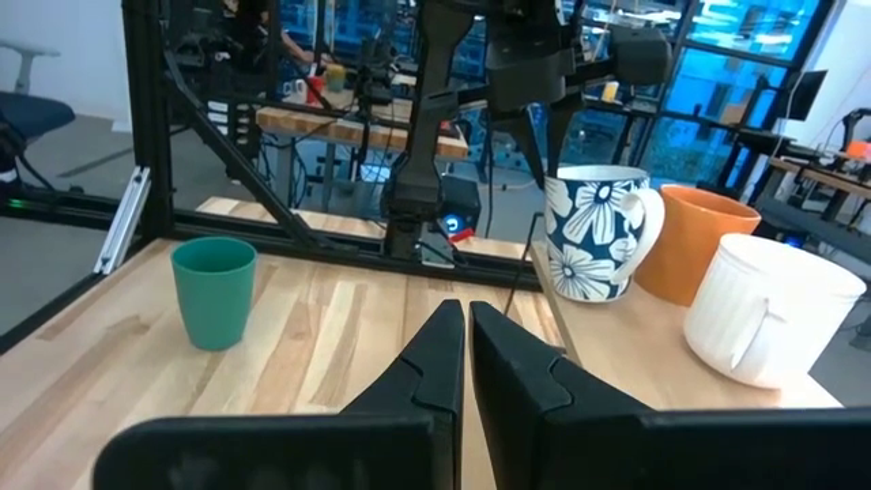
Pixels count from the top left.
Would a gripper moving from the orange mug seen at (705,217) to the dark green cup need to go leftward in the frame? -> Yes.
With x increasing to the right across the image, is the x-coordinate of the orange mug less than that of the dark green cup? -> No.
